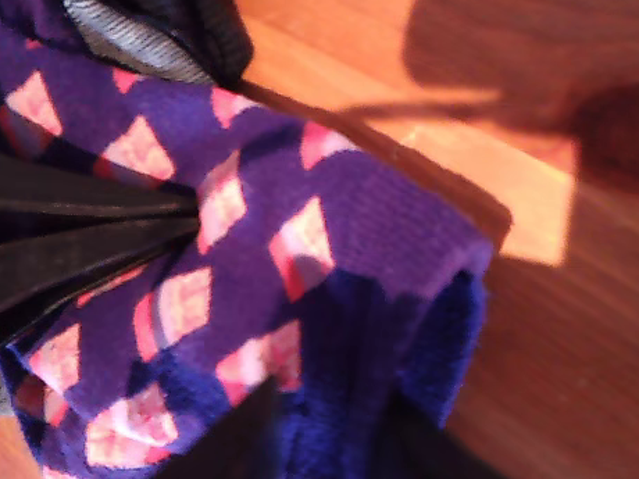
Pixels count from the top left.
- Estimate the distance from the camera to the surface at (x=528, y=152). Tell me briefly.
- 0.118 m, roughly.
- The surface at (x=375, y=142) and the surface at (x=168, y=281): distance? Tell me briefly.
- approx 0.057 m
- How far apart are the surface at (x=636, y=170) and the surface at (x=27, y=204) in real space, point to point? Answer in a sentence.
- They're about 0.119 m apart.
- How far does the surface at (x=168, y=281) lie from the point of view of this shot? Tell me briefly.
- Estimated at 0.146 m.
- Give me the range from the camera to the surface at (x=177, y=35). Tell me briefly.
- Depth: 0.144 m.
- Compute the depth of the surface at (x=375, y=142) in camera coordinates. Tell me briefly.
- Depth: 0.137 m.
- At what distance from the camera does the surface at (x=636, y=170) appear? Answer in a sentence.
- I'd say 0.108 m.
